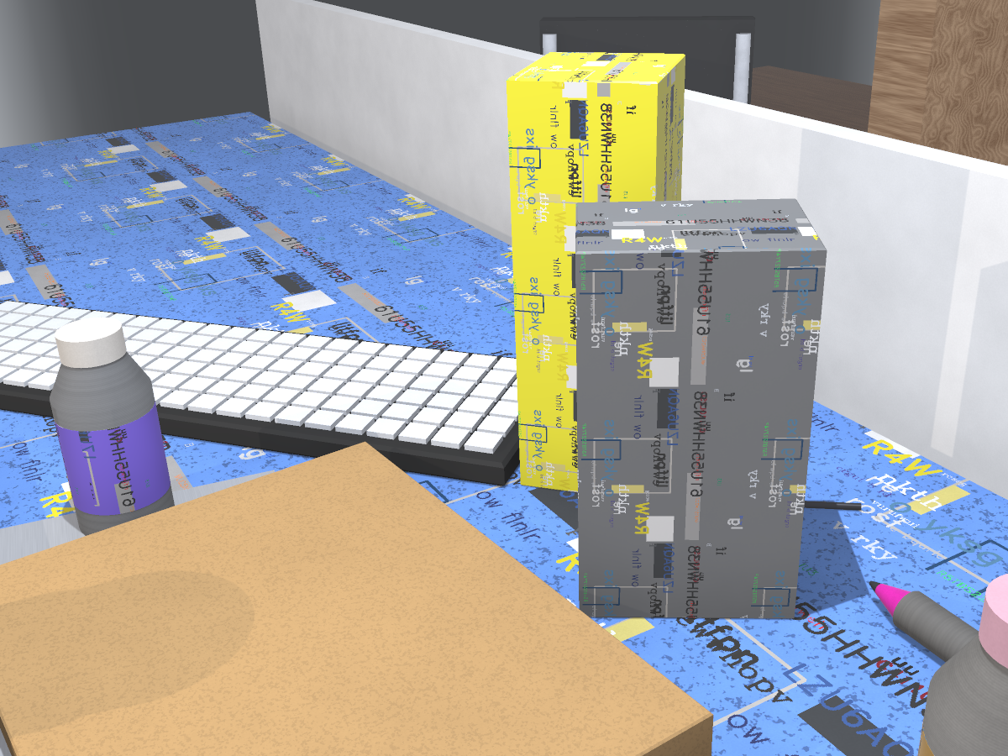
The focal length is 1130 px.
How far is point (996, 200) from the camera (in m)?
0.556
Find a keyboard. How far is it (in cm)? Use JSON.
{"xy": [292, 390], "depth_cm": 66.2}
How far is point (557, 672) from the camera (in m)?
0.420
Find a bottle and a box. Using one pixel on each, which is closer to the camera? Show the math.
Bottle: at (107, 427), depth: about 52.6 cm
Box: at (694, 404), depth: about 43.8 cm
Depths: 43.8 < 52.6
Closer: box
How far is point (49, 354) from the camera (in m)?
0.725
